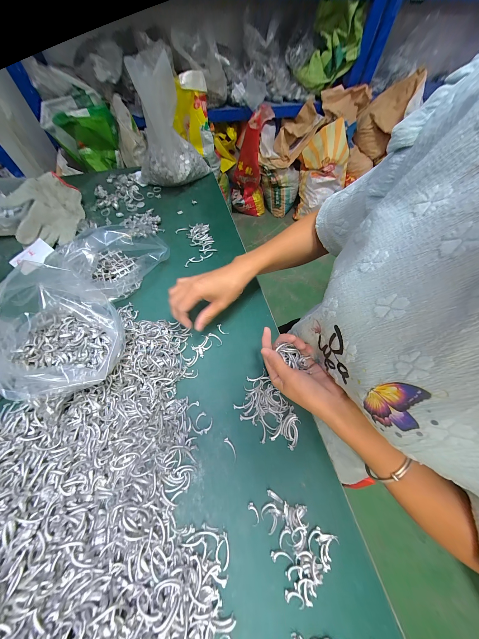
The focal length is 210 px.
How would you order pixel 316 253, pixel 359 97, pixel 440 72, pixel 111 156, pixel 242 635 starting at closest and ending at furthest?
pixel 242 635, pixel 316 253, pixel 111 156, pixel 359 97, pixel 440 72

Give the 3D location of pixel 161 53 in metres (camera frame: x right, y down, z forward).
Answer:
(-0.140, -0.479, 0.371)

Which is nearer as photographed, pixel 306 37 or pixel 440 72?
pixel 306 37

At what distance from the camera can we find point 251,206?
166.1 cm

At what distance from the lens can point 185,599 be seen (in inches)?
8.27

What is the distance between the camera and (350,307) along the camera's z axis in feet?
0.66

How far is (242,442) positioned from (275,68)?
6.847ft

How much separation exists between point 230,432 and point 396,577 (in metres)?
1.09

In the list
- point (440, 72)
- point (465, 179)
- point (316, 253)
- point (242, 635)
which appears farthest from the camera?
point (440, 72)

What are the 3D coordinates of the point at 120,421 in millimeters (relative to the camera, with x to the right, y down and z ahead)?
(-164, 141, 286)

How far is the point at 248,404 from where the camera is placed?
12.14 inches

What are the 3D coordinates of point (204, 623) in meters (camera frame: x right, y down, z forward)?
(-0.035, 0.303, 0.206)

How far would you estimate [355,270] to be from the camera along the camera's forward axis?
8.15 inches

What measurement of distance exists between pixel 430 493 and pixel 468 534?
41mm

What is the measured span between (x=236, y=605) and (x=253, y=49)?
2097 mm

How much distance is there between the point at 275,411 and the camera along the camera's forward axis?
0.30 meters

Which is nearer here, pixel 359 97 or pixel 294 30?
pixel 294 30

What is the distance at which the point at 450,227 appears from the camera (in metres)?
0.15

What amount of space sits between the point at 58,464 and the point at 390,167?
0.50 m

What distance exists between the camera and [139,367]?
30.4 centimetres

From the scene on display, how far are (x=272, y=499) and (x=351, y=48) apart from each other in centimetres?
217.5

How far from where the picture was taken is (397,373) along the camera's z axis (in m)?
0.17

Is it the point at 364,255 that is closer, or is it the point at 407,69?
the point at 364,255
